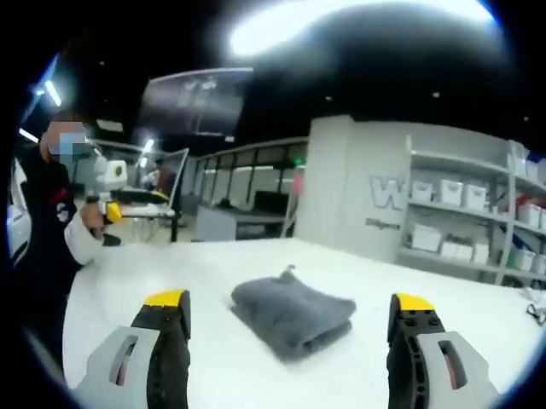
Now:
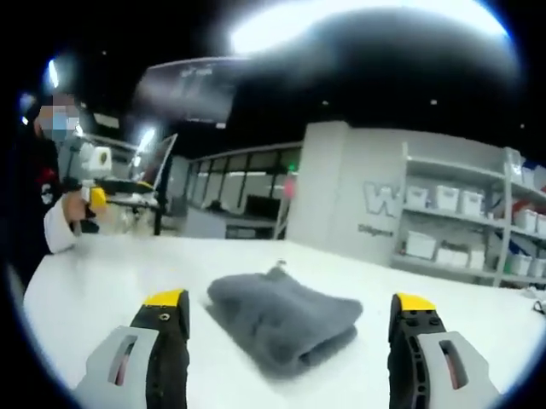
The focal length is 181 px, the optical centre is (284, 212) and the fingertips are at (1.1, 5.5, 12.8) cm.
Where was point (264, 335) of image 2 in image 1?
[279, 328]
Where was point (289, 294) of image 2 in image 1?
[297, 295]
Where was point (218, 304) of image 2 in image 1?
[242, 306]
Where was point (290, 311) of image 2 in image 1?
[298, 309]
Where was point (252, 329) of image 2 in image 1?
[270, 324]
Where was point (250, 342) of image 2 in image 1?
[270, 335]
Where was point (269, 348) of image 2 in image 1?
[283, 337]
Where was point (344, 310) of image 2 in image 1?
[340, 308]
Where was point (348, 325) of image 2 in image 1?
[343, 319]
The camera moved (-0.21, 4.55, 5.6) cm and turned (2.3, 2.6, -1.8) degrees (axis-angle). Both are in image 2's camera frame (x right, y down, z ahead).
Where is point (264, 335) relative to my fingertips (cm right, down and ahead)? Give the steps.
Same point in image 1: (279, 328)
Lens distortion: too large to triangulate
Depth: about 15.8 cm
Right of the camera: about -2.1 cm
Down from the camera: about 13.1 cm
Offset = (right, down, depth) - fingertips = (-2.1, 13.1, 15.8) - (1.1, 5.5, 12.8) = (-3.2, 7.6, 3.0) cm
Would closing now pinch that exact spot? no
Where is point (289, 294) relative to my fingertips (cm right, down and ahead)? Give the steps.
Same point in image 1: (297, 295)
Lens distortion: too large to triangulate
Depth: about 23.0 cm
Right of the camera: about 0.7 cm
Down from the camera: about 11.2 cm
Offset = (right, down, depth) - fingertips = (0.7, 11.2, 23.0) - (1.1, 5.5, 12.8) = (-0.4, 5.7, 10.2) cm
Would closing now pinch that exact spot? no
